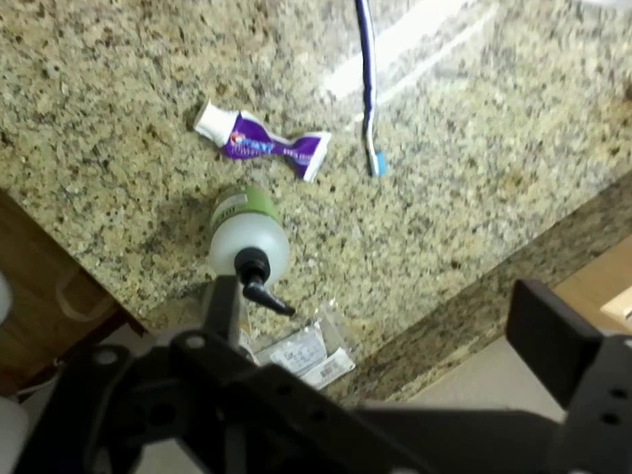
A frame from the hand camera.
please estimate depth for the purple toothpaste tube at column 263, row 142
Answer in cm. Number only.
46.3
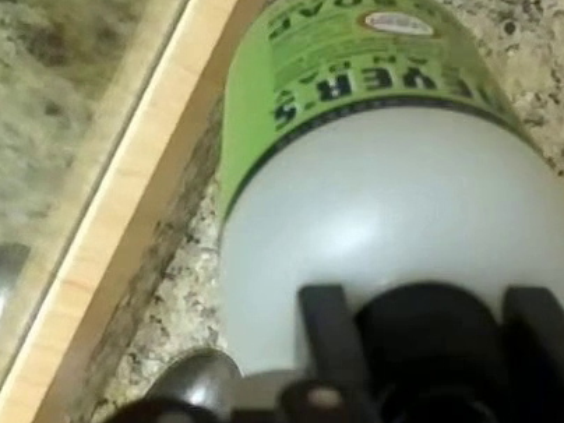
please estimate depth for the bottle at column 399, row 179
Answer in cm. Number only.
17.1
